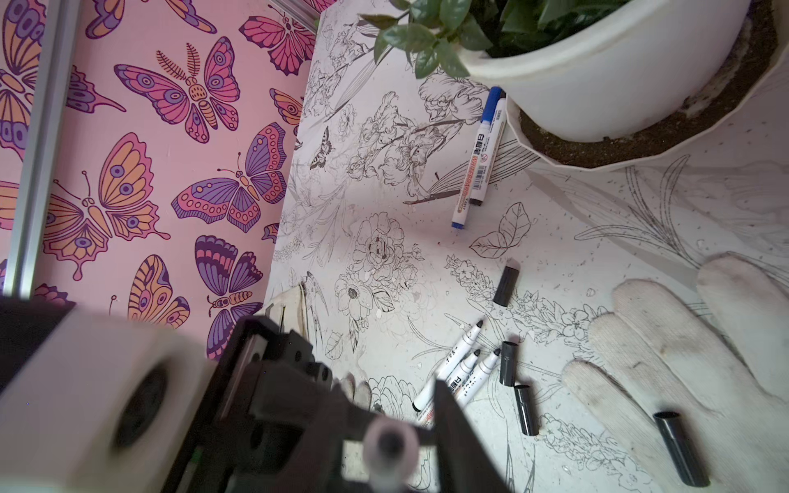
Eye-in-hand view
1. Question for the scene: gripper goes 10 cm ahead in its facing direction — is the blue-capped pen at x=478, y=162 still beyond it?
Yes
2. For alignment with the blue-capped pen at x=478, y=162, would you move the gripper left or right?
Going by the photo, right.
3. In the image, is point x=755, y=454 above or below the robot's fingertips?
In the image, point x=755, y=454 is below the robot's fingertips.
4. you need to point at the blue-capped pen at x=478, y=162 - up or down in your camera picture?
Go up to aim at the blue-capped pen at x=478, y=162.
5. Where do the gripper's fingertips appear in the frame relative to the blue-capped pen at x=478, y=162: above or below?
In the frame, the gripper's fingertips are below the blue-capped pen at x=478, y=162.
